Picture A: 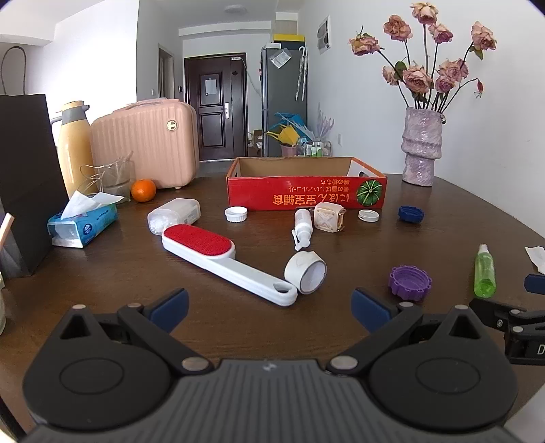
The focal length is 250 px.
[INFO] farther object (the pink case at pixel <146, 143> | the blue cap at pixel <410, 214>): The pink case
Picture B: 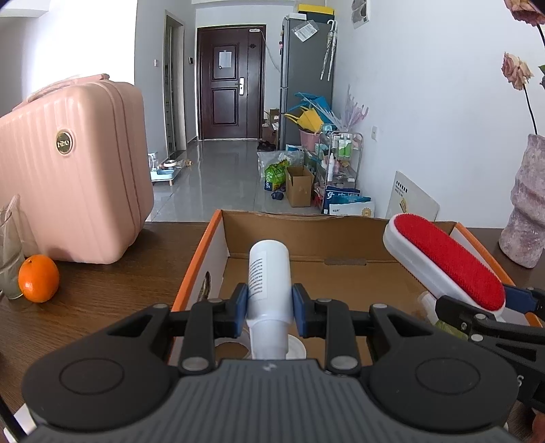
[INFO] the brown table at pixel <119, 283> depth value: 11 in
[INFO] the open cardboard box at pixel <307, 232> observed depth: 12 in
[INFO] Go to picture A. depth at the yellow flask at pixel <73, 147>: 22 in
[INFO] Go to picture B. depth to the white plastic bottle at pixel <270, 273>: 6 in
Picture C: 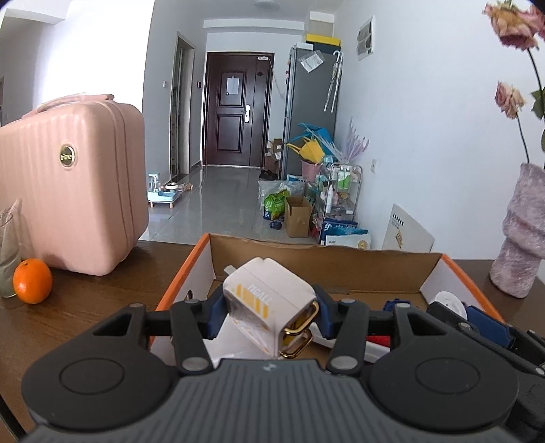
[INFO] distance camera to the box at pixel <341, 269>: 12 in
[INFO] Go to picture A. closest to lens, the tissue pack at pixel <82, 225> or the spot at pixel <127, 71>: The tissue pack at pixel <82, 225>
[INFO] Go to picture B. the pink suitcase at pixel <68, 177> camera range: 8 in
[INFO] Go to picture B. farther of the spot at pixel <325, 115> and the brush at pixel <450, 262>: The spot at pixel <325, 115>
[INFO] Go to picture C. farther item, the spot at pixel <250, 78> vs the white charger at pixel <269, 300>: The spot at pixel <250, 78>
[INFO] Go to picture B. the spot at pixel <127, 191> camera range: 11 in
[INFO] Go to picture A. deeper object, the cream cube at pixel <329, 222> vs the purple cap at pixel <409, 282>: The cream cube
